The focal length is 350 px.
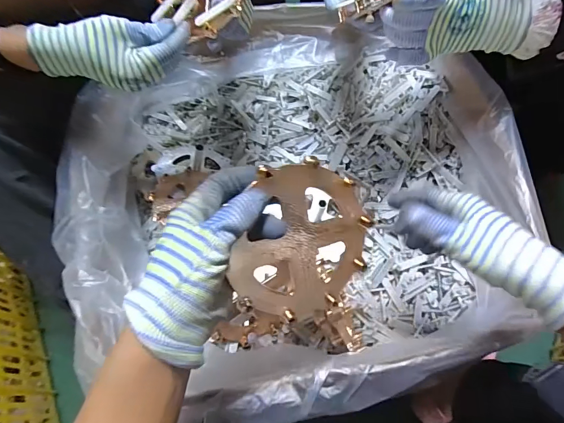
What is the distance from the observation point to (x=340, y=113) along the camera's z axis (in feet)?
1.979

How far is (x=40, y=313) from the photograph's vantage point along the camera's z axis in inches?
31.48

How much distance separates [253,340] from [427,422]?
36.5 cm

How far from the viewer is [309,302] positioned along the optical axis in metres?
0.309

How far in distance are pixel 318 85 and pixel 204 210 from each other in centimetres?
46.0

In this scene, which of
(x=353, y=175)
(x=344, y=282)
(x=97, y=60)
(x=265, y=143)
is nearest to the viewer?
(x=344, y=282)

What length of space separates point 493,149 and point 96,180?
548 mm

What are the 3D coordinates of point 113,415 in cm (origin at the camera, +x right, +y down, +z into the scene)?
(-9.2, 11.2, 21.2)

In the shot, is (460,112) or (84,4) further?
(84,4)

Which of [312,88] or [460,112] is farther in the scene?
[312,88]

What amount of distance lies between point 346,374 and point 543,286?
19.4 cm

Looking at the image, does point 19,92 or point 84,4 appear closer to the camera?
point 19,92

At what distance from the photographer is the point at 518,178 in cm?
41.2

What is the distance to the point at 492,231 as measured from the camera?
27.1 centimetres

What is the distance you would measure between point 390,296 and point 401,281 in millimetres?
29

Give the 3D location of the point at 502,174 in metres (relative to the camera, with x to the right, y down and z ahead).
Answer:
(0.296, -0.049, 0.433)

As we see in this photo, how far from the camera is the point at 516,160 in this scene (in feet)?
1.370

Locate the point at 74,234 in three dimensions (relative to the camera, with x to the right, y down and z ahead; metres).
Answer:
(-0.251, 0.026, 0.453)

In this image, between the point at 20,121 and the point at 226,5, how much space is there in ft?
1.092

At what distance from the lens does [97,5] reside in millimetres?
700

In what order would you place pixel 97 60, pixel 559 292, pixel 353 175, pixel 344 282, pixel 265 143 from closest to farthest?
pixel 559 292 < pixel 344 282 < pixel 97 60 < pixel 353 175 < pixel 265 143

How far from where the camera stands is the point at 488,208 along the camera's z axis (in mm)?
285

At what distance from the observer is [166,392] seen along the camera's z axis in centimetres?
22.4
